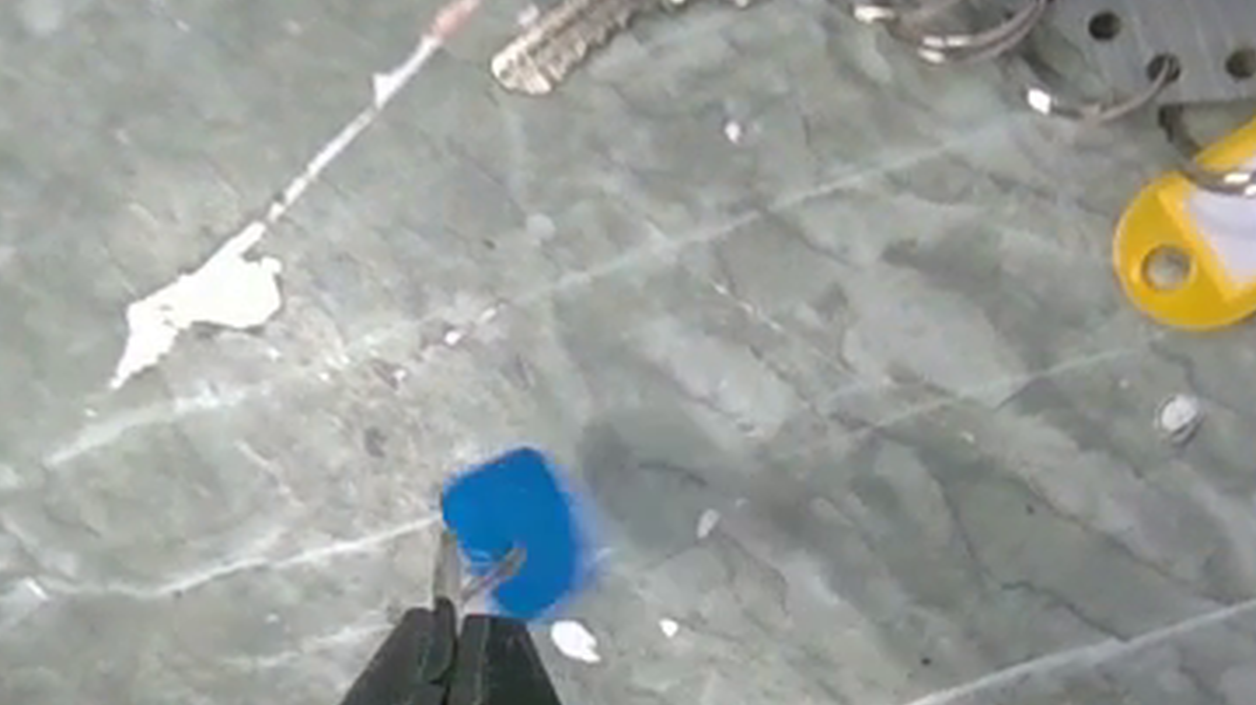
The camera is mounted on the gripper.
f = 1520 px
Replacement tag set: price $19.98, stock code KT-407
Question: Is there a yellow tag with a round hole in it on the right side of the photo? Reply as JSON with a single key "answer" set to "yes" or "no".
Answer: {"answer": "yes"}

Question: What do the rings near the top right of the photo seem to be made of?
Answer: Shiny metal

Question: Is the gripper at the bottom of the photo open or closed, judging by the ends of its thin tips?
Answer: It is slightly open, with the ends of its tips apart.

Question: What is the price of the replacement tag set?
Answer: $19.98

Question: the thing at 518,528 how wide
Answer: It's about 0.020 m across.

